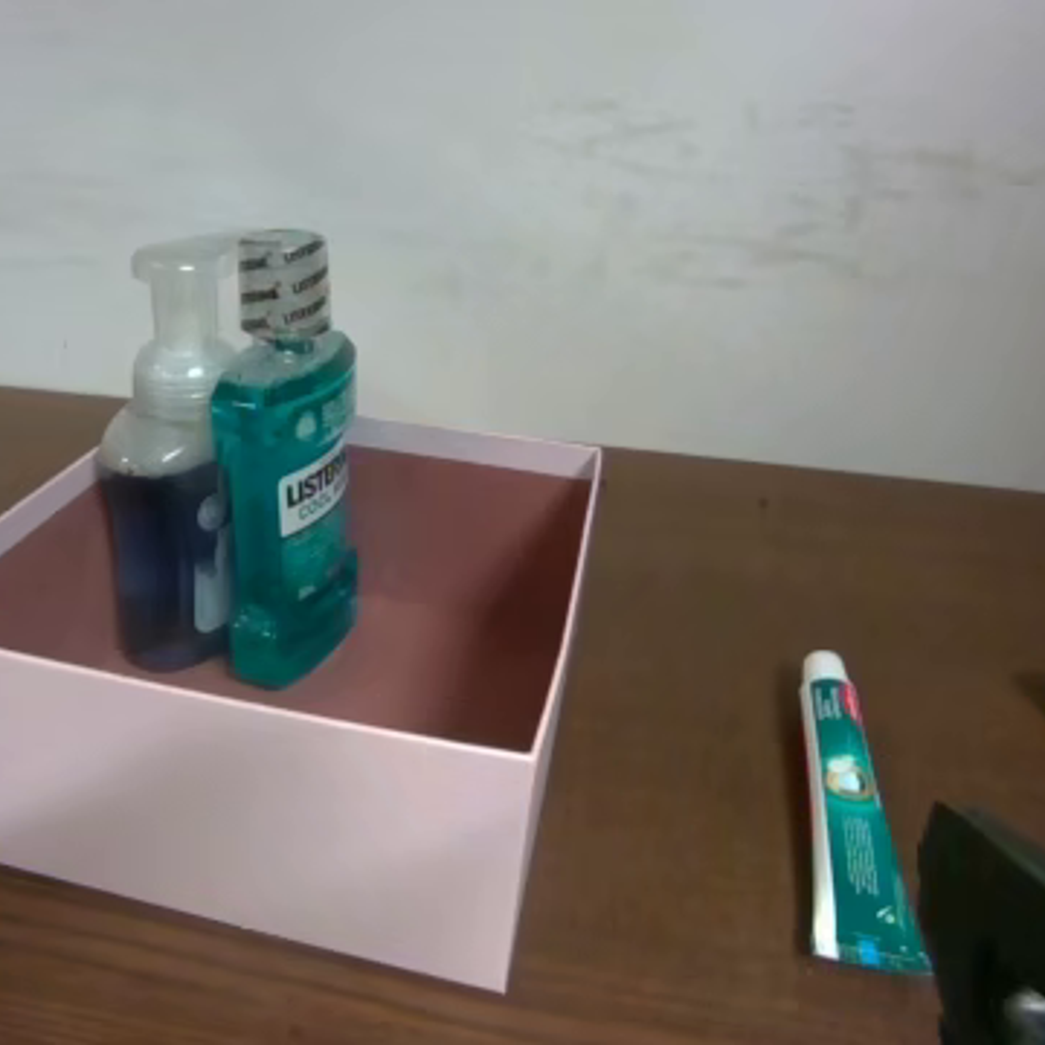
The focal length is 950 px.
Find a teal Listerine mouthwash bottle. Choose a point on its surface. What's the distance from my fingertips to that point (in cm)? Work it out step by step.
Where the fingertips would meet: at (416, 865), depth: about 9.5 cm
Teal Listerine mouthwash bottle: at (288, 381), depth: about 33.0 cm
Ahead = object depth - fingertip depth = 33.0 - 9.5 = 23.5 cm
Right of the fingertips: about -4.5 cm
Down from the fingertips: about -8.3 cm
Straight-line distance = sqrt(ahead^2 + right^2 + down^2) = sqrt(23.5^2 + (-4.5)^2 + (-8.3)^2) = 25.3 cm
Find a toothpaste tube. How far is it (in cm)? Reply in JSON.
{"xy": [869, 933], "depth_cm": 28.4}
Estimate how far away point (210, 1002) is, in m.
0.267
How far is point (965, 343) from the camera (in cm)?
55.8
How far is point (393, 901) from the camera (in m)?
0.262
